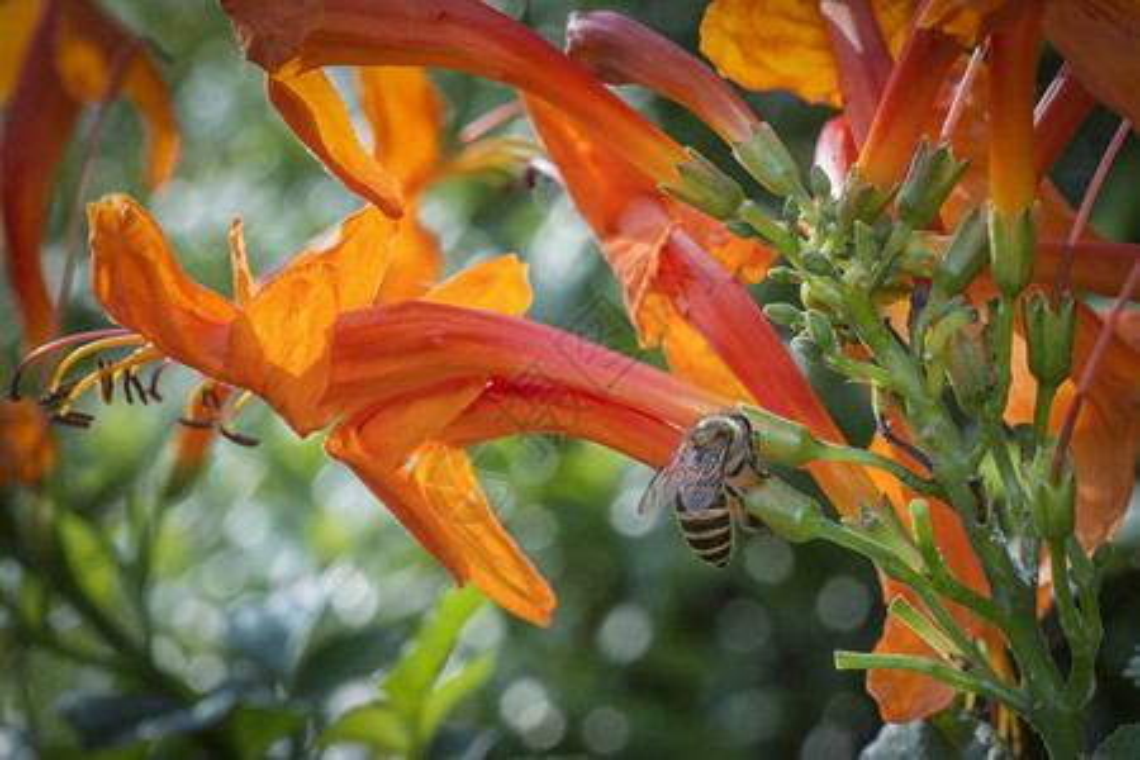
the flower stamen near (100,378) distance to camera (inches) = 7.7
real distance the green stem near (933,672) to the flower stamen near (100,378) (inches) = 3.2
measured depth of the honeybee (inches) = 7.0
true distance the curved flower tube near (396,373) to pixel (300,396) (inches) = 0.3
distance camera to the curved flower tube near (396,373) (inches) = 7.0
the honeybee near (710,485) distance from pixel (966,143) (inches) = 1.4
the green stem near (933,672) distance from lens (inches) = 6.4
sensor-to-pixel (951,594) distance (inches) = 6.4
